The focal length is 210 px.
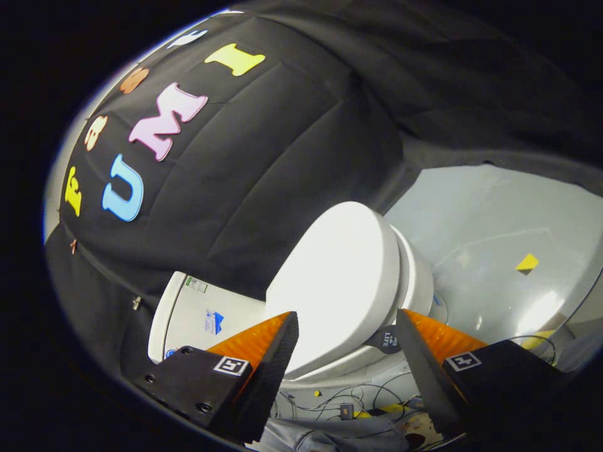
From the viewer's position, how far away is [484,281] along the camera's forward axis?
346 mm

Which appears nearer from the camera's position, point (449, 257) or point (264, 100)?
point (449, 257)

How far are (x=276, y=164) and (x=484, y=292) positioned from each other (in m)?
0.825

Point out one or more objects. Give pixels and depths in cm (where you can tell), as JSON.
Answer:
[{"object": "small yellow marker", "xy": [527, 262]}, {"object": "black cloth wall", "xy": [266, 157], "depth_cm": 73.8}, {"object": "white tank", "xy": [196, 314], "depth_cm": 41.3}, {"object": "light grey floor", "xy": [504, 213], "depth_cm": 38.2}]

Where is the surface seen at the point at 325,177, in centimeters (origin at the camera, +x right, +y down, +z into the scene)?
(9.0, -22.0, 79.6)

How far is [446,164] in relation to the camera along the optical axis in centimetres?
68.5

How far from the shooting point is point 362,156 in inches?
30.18

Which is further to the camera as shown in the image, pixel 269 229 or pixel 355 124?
pixel 269 229

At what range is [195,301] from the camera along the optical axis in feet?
1.455

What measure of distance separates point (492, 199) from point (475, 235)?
166 mm

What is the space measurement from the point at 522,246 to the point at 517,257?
0.137ft

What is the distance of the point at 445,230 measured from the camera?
551 millimetres

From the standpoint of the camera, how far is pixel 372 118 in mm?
693

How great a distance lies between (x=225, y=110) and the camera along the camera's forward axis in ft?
2.090

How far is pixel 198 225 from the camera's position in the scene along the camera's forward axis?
830 mm

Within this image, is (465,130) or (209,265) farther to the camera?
(209,265)

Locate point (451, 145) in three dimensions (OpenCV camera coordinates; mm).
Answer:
(566, -386, 596)

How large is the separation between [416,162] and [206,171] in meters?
0.908
